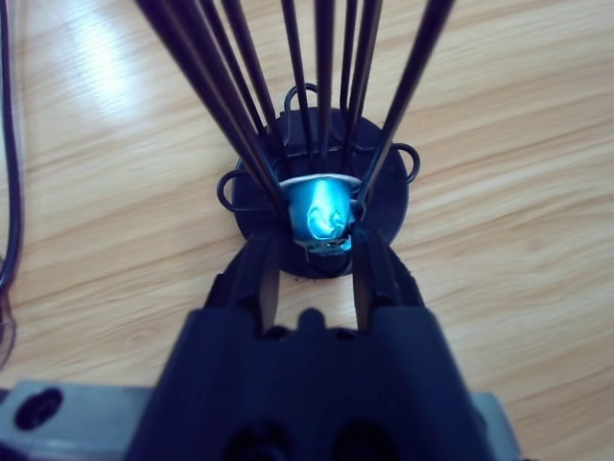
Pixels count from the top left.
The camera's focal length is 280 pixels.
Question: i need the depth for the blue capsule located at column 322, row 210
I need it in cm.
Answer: 10.2 centimeters

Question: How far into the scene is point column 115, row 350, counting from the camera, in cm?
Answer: 17.6 centimeters

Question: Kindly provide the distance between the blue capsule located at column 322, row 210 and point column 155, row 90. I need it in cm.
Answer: 18.0 centimeters

